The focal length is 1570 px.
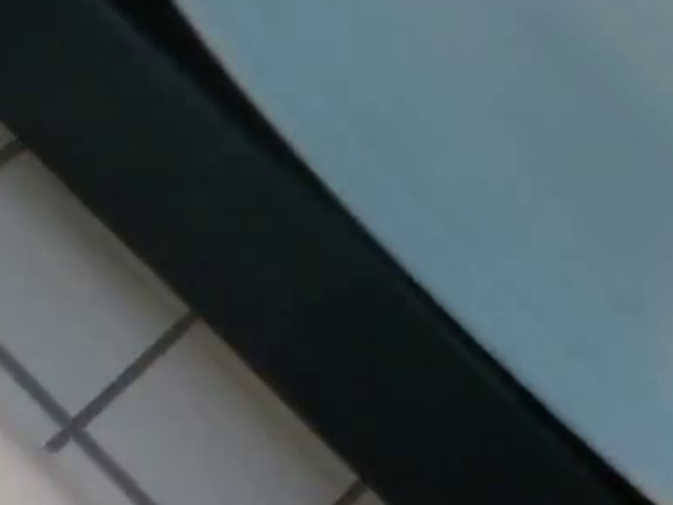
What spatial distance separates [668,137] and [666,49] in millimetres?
16

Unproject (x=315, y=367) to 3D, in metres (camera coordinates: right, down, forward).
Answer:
(-0.003, 0.018, 0.247)

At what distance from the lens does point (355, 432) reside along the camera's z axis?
0.25 meters

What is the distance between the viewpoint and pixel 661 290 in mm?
275

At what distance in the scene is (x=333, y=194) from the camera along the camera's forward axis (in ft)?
0.82

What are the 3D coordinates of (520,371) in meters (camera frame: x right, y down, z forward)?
(0.030, 0.019, 0.258)

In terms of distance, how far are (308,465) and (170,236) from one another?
0.05 m

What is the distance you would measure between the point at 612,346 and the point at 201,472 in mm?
73

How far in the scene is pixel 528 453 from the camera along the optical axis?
24.9cm

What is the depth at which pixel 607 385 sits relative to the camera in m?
0.27

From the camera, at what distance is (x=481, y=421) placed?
0.25 meters

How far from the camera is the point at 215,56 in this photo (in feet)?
0.82

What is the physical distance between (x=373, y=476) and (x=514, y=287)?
43 mm

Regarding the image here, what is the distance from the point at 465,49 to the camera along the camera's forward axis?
10.80 inches

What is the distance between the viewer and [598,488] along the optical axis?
25.0 centimetres

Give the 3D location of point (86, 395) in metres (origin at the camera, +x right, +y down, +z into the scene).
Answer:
(-0.040, 0.023, 0.261)

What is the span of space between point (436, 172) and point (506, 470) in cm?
5.4
